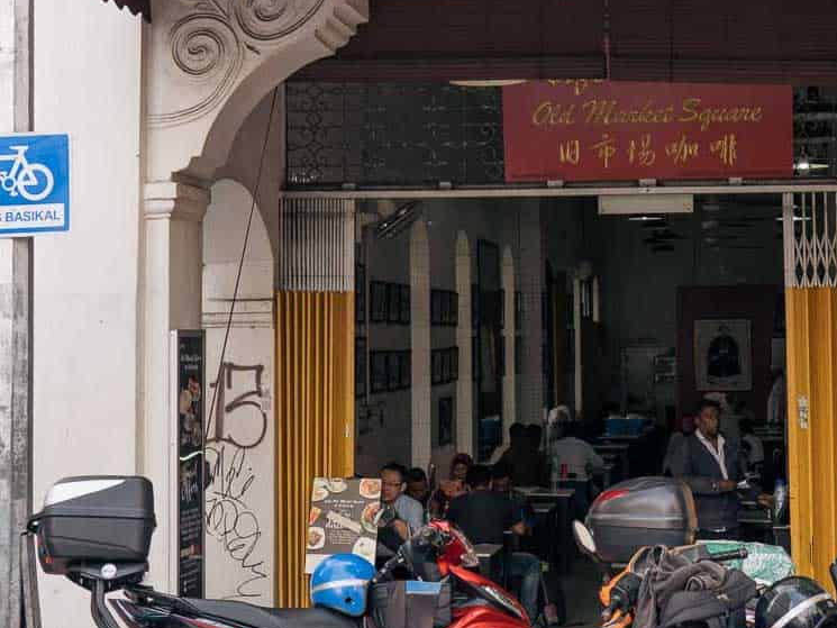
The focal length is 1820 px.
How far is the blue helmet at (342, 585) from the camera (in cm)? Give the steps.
Edge pixels: (310, 576), (375, 576)
True size ≈ 25.9 cm
Apparent size = 375 − 310 = 65 px
Distance = focal length × true size / apparent size = 1820 × 25.9 / 65 = 725.2 cm
